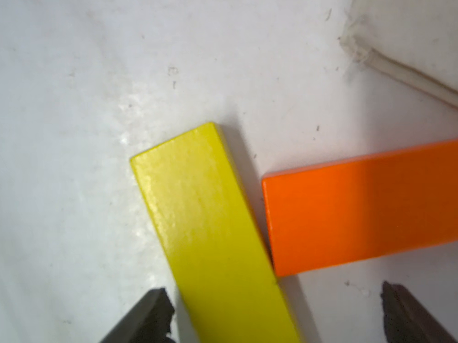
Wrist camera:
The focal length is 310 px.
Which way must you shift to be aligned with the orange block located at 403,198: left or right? right
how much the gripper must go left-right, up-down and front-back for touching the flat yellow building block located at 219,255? left by 1.8 cm, then up by 1.2 cm, then forward by 0.8 cm
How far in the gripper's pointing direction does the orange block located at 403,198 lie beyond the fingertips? roughly 1.7 cm
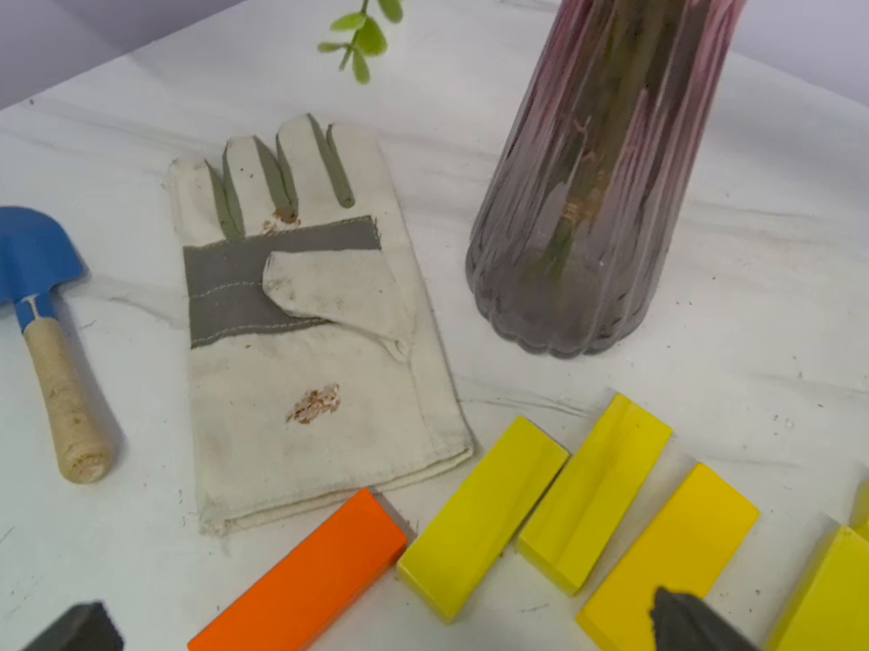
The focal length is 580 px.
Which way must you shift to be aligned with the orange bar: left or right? left
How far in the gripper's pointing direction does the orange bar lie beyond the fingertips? roughly 9.6 cm
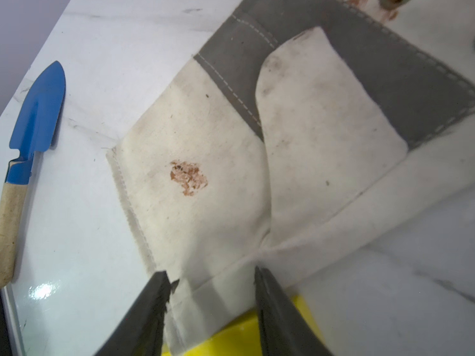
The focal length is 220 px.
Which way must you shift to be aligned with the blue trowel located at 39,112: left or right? left
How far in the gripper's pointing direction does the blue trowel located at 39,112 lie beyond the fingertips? roughly 15.1 cm
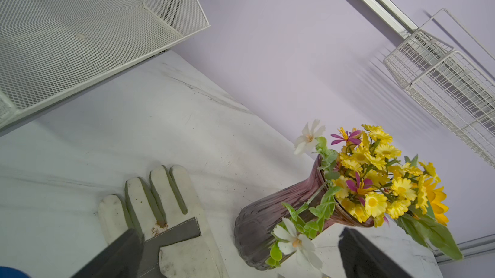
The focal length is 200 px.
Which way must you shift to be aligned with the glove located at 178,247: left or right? left
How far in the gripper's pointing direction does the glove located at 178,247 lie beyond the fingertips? roughly 13.2 cm
